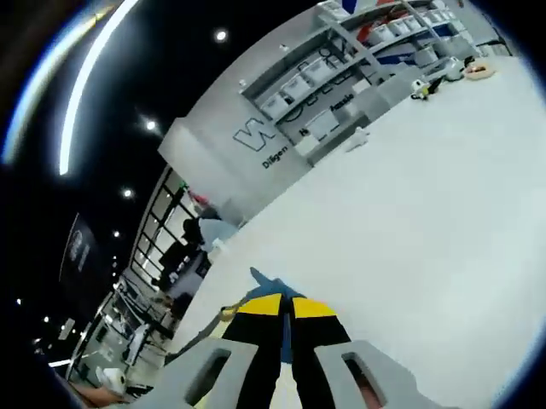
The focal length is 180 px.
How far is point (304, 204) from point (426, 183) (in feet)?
1.536

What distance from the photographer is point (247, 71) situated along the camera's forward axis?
2073 millimetres

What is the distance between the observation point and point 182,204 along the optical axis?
373.2 cm

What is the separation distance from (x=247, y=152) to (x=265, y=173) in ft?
1.403

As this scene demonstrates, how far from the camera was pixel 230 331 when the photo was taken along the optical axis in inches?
2.54

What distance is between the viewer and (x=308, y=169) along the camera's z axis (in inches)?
103.92

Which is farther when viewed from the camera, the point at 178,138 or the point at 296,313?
the point at 178,138

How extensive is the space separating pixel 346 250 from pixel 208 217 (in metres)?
2.612

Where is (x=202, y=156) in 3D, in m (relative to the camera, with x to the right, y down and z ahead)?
(-1.237, -0.878, 2.484)

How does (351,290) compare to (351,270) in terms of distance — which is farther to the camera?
(351,270)

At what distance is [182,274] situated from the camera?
227.3 cm

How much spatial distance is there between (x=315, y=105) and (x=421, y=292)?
263.6 centimetres

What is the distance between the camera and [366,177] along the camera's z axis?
1.509ft

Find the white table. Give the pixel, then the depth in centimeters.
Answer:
(409,221), 23.9 centimeters

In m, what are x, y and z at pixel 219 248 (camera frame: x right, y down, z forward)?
(-0.428, 0.234, 1.151)

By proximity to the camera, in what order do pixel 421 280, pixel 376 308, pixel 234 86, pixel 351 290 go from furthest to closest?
pixel 234 86 > pixel 351 290 > pixel 376 308 > pixel 421 280

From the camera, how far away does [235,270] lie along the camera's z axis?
0.682 metres

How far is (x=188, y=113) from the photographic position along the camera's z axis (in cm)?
238.9
